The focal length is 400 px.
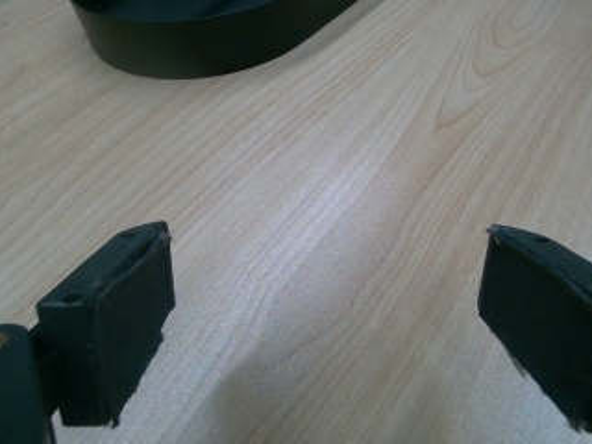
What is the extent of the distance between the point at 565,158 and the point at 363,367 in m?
0.121

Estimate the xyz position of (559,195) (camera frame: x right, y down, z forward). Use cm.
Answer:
(9.9, -1.0, 15.3)

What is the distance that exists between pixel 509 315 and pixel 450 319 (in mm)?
43

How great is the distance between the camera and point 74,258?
5.83 inches

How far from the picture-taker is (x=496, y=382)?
114 millimetres

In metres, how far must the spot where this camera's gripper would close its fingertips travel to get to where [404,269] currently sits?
0.039

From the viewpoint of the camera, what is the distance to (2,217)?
162 millimetres

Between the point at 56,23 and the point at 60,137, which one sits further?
the point at 56,23

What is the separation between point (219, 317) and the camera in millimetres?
131

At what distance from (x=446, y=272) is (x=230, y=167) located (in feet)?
0.314

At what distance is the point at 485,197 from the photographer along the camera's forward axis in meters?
0.154

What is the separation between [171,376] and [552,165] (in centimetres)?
16.2

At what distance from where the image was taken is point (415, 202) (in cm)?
15.5

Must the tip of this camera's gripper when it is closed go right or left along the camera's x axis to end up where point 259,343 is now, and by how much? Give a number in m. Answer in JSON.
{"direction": "left", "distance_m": 0.018}

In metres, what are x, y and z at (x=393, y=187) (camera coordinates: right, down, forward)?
(0.038, -0.014, 0.160)

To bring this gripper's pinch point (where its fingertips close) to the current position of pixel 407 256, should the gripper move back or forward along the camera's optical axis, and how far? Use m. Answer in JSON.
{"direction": "forward", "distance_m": 0.027}

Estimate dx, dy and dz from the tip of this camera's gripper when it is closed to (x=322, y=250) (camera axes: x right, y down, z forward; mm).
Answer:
(3, 3, 30)

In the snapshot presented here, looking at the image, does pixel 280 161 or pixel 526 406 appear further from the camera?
pixel 280 161

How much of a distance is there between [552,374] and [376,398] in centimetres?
5.1

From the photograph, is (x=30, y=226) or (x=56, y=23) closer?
(x=30, y=226)

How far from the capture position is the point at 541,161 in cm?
16.3

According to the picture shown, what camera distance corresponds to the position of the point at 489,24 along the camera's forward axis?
0.746 ft

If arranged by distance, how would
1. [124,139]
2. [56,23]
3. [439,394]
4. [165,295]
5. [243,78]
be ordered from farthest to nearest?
[56,23], [243,78], [124,139], [439,394], [165,295]

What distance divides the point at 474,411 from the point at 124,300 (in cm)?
9.6

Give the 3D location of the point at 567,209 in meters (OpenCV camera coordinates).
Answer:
(0.099, -0.004, 0.148)

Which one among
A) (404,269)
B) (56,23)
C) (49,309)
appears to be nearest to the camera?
(49,309)

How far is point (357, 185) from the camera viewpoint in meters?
0.161
